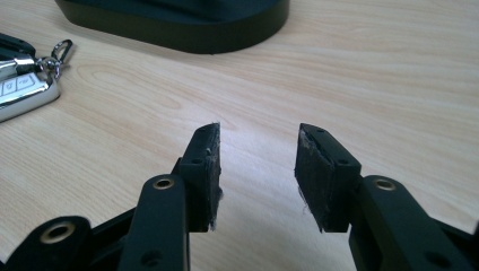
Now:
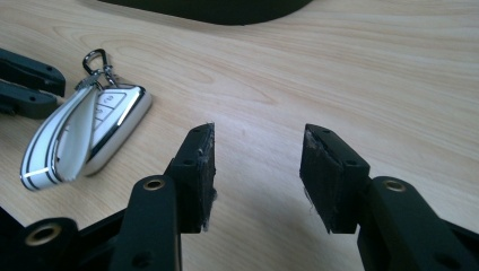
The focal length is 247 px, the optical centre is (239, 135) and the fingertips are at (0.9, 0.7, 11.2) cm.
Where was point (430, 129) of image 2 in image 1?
[367, 153]
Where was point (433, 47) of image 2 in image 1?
[374, 80]
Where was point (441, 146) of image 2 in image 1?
[374, 168]
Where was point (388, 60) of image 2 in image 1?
[336, 91]
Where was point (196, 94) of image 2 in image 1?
[164, 119]
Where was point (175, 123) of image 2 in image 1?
[143, 147]
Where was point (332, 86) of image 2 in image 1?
[287, 113]
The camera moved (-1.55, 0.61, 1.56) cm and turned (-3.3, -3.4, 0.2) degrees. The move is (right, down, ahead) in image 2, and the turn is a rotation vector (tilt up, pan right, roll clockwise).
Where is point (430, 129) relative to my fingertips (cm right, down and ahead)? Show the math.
Match in image 1: (367, 153)
Lens distortion: small
Without the rotation = (367, 153) rotated by (3.3, 3.4, -0.2) degrees = (386, 139)
Parallax in x = 386 − 430 = -44 px
Pixels from centre = 386 − 239 = 147 px
Depth = (focal length × move right − pixels from centre × move ahead) / parallax = (247 × (-1.55) − 147 × 1.56) / (-44) = (-382.85 − 229.32) / (-44) = -612.17 / (-44) = 13.9 cm
Right of the camera ≈ 10.9 cm
Down from the camera ≈ -0.3 cm
Offset = (right, down, depth) − fingertips = (10.9, -0.3, 13.9) − (0.9, 0.7, 11.2) = (10.0, -1.0, 2.7) cm
Between the fingers? no
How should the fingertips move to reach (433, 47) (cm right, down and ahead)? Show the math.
Match in image 1: (374, 80)
Lens distortion: small
Without the rotation = (374, 80) rotated by (3.3, 3.4, -0.2) degrees = (396, 62)
Parallax in x = 396 − 433 = -37 px
Pixels from centre = 396 − 239 = 157 px
Depth = (focal length × move right − pixels from centre × move ahead) / parallax = (247 × (-1.55) − 157 × 1.56) / (-37) = (-382.85 − 244.92) / (-37) = -627.77 / (-37) = 17.0 cm
Right of the camera ≈ 13.5 cm
Down from the camera ≈ -6.1 cm
Offset = (right, down, depth) − fingertips = (13.5, -6.1, 17.0) − (0.9, 0.7, 11.2) = (12.6, -6.8, 5.8) cm
Between the fingers? no
